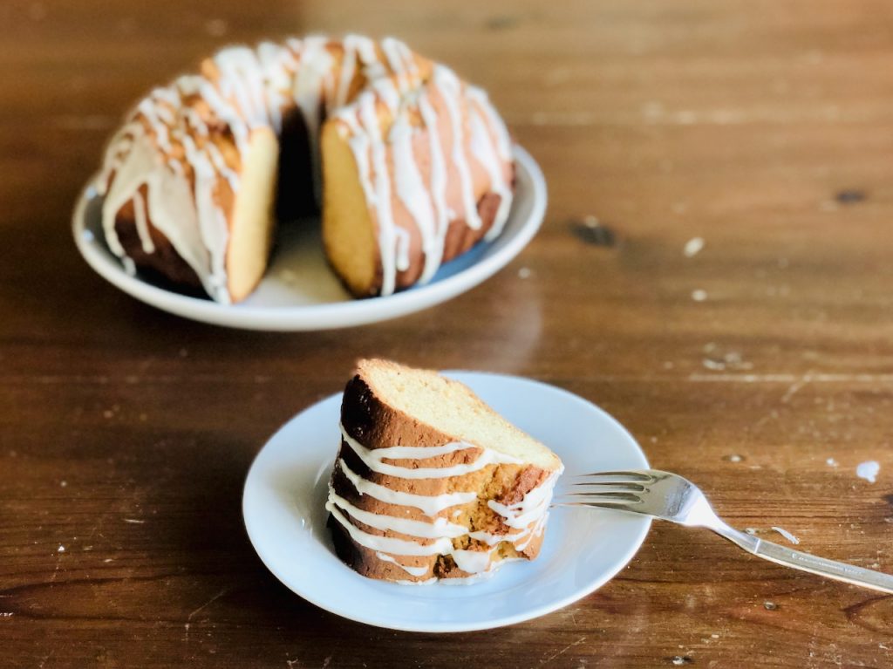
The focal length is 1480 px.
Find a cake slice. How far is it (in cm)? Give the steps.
Location: (433, 480)
Edge pixels: (342, 417), (538, 551)
Apparent size = √((538 - 342)² + (551 - 417)²) = 237 px
Actual size ≈ 9.6 cm
Depth = focal length · actual size / apparent size = 1480 · 9.6 / 237 = 59.9 cm
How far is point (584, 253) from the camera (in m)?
0.829
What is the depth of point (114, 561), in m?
0.628
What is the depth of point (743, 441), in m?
0.682
